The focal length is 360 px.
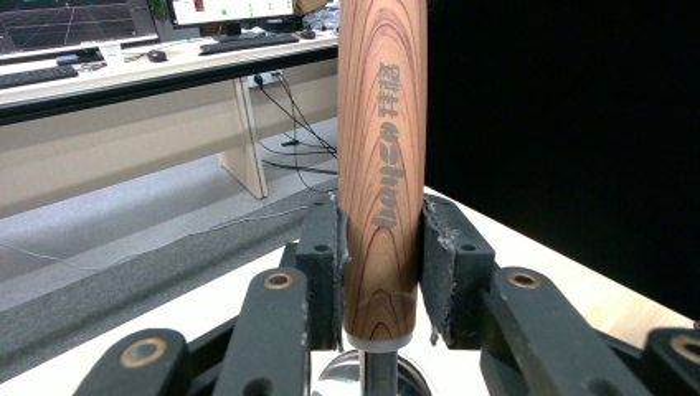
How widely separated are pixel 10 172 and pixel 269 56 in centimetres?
91.4

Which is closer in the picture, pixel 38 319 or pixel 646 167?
pixel 646 167

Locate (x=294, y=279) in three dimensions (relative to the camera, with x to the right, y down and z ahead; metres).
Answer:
(-0.011, 0.017, 0.073)

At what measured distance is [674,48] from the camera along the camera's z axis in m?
0.79

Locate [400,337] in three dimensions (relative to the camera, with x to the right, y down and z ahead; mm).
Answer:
(15, 41, 105)

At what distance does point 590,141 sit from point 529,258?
625 millimetres

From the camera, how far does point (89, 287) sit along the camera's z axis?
1314mm

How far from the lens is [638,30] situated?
2.708ft

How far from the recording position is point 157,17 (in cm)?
157.8

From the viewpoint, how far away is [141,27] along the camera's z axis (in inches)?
58.12

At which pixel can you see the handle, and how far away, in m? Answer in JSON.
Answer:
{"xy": [382, 165], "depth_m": 0.093}

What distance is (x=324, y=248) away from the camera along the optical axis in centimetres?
8.1

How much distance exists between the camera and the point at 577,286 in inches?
19.87

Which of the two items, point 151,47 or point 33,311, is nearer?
point 33,311

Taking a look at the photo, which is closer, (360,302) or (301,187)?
(360,302)

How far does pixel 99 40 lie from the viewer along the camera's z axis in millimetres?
1412

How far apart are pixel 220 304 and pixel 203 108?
1136 mm

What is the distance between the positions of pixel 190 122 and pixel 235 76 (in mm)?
487
